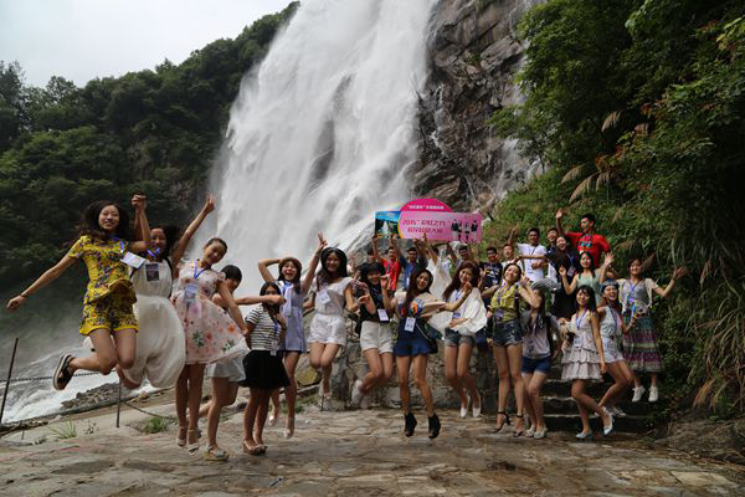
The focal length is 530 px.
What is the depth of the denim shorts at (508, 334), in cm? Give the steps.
Endpoints: (491, 333), (521, 333)
Actual span ≈ 30.7 cm
Apparent span = 521 - 491 = 30 px
Depth = focal length * actual span / apparent span = 530 * 30.7 / 30 = 542.4 cm
